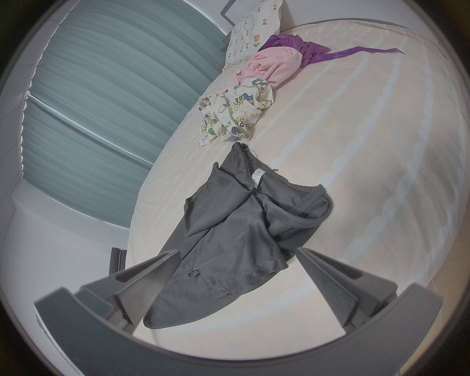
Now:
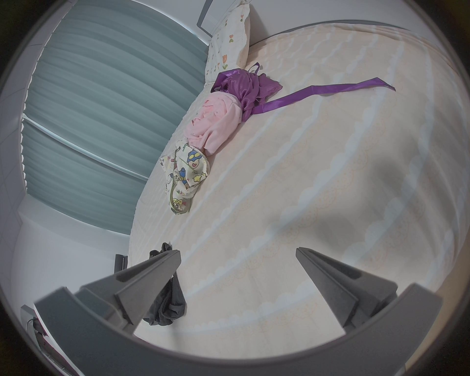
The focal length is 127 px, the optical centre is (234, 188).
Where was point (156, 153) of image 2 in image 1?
[164, 137]
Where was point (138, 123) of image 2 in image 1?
[149, 104]
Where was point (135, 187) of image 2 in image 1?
[137, 174]
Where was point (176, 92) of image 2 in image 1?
[191, 76]
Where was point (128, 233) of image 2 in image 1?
[127, 225]
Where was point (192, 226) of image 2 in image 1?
[265, 144]
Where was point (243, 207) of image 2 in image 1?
[340, 103]
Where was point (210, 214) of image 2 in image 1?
[296, 122]
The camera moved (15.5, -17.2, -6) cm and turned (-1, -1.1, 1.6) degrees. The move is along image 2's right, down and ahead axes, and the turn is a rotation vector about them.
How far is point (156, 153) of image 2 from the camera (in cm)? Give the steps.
Match in image 1: (164, 137)
Lens distortion: too large to triangulate
Estimated depth ≈ 144.7 cm
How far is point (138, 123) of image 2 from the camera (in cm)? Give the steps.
Match in image 1: (149, 104)
Lens distortion: too large to triangulate
Estimated depth ≈ 113.9 cm
